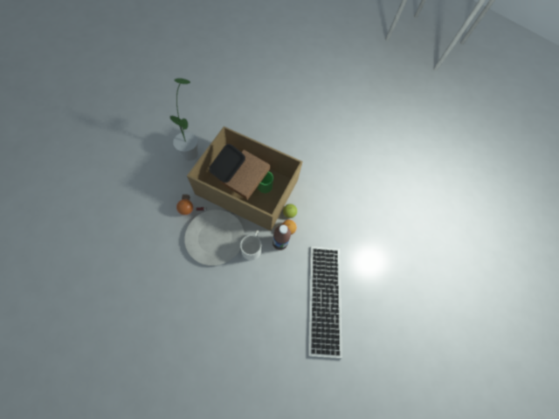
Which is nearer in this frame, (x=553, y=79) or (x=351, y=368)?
(x=351, y=368)

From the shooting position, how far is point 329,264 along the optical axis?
3.950 ft

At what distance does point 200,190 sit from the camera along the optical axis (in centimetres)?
122.7

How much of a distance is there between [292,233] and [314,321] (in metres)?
0.369

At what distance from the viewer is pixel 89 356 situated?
1014 mm

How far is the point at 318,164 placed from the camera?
1.425 m

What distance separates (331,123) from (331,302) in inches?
37.51

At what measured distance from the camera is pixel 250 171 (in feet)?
4.032

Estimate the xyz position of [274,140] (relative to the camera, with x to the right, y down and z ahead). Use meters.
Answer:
(-0.025, -0.367, 1.467)

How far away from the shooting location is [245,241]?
1.195 m

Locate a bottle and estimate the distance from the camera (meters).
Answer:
(281, 237), 1.097 meters

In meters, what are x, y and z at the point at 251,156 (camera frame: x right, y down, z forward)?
(-0.128, -0.239, 1.252)

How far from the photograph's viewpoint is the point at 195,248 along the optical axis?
119.2cm

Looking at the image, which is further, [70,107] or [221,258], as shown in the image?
[70,107]

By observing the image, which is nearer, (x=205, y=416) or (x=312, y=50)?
(x=205, y=416)

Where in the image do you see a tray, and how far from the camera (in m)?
(227, 163), 1.198 m

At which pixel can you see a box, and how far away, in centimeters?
(248, 175), 122.2 centimeters

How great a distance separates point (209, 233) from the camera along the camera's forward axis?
1.230m

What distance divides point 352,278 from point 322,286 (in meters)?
0.142

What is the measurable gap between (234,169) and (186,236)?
1.167 ft

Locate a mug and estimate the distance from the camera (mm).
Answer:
(251, 246), 1220 mm
